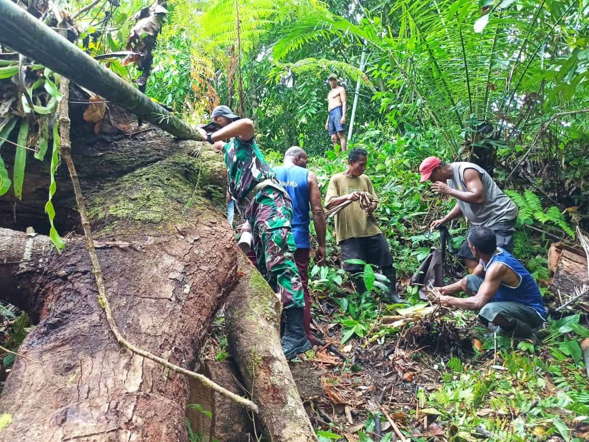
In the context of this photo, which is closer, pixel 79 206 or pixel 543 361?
pixel 79 206

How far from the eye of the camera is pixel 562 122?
499cm

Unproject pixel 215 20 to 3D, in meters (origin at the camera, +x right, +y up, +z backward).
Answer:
(-0.88, 2.24, -4.66)

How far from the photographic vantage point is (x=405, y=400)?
2.83 metres

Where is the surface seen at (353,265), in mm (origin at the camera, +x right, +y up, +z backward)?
(630, -468, -4430)

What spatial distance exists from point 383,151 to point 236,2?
3.48 metres

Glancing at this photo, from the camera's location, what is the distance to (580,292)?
3.70 metres

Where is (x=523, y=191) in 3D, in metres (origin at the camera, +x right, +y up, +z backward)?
(2.76, 0.36, -5.04)

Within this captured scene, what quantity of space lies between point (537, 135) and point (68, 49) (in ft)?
15.1

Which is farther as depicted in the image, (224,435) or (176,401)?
(224,435)

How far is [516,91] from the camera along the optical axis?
4703 millimetres

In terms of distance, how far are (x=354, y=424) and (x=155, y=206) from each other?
1.73 meters

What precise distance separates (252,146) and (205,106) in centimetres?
194

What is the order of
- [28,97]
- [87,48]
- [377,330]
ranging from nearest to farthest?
[28,97] → [87,48] → [377,330]

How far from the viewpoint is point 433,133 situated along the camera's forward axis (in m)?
5.84

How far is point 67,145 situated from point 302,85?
31.2 feet

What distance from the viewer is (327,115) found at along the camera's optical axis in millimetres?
10055

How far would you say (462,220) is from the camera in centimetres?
495

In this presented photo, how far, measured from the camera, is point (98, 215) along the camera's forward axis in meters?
1.99

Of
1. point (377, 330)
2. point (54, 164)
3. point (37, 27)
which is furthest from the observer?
point (377, 330)

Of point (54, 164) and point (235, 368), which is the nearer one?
point (54, 164)

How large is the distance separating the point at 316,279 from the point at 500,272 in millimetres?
1853

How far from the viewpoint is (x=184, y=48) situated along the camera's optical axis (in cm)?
760
